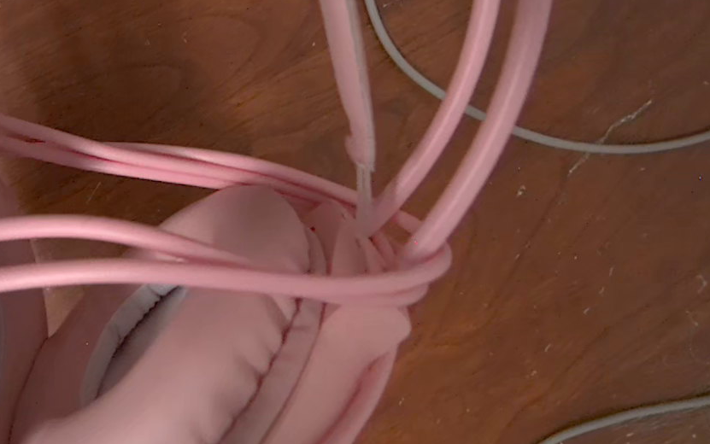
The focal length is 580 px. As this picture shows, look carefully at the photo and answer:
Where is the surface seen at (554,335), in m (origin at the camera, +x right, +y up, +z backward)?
(0.093, -0.051, -0.338)

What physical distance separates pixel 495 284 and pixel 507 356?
0.122 feet

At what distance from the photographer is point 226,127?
0.24 metres

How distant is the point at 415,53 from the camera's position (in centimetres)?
27.2

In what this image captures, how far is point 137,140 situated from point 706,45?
27.8 centimetres

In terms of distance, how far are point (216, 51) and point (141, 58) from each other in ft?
0.11

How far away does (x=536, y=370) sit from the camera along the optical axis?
33.9cm

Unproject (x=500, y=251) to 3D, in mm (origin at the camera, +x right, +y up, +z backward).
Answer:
(65, -12, -314)

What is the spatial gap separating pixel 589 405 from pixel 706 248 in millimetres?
96

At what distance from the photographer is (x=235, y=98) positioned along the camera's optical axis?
0.800 feet

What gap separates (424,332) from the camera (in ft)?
1.01

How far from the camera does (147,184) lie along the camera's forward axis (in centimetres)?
23.7

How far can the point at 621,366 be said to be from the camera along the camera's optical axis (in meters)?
0.36

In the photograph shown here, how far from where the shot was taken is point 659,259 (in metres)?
0.35

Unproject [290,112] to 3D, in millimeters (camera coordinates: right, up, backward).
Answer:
(-30, 46, -255)

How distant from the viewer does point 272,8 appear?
0.24 meters

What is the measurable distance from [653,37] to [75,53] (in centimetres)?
27.1
